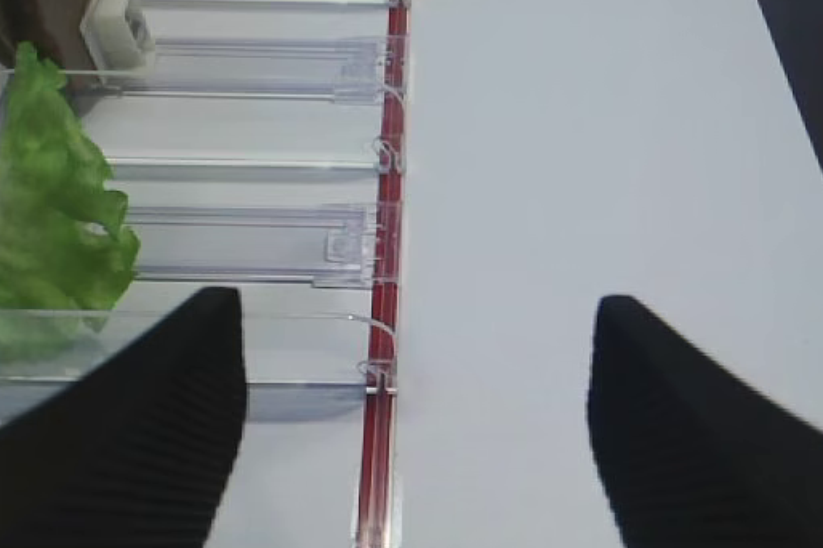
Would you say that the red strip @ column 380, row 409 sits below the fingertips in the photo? Yes.
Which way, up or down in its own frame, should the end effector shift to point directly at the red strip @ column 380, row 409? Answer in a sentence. In the gripper's frame, the vertical direction toward the red strip @ column 380, row 409 is down.
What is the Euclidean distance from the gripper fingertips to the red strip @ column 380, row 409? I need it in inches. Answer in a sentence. The distance from the fingertips to the red strip @ column 380, row 409 is 7.3 in.
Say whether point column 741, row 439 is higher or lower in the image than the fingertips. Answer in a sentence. Point column 741, row 439 is lower in the image.
